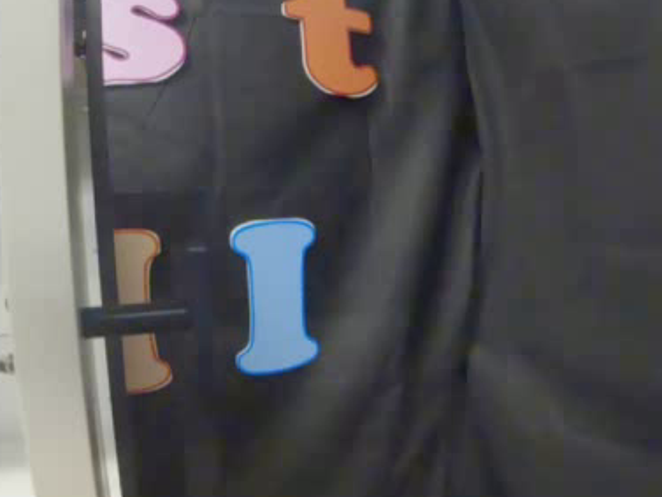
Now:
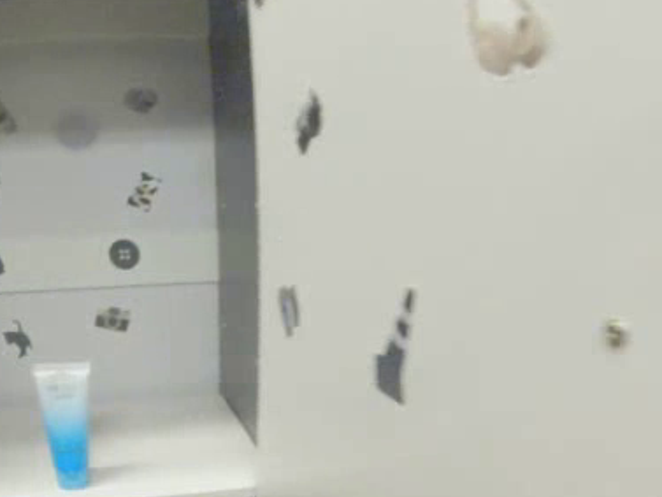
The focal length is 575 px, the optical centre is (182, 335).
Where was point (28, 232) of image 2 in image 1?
out of view
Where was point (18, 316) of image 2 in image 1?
out of view
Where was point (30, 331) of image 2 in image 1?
out of view
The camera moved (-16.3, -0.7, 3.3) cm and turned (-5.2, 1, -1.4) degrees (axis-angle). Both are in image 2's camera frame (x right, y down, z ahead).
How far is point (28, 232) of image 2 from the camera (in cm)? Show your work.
In image 1: out of view, so can't triangulate
Depth ~ 70.3 cm
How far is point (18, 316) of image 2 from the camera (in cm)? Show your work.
In image 1: out of view, so can't triangulate
Depth ~ 72.0 cm
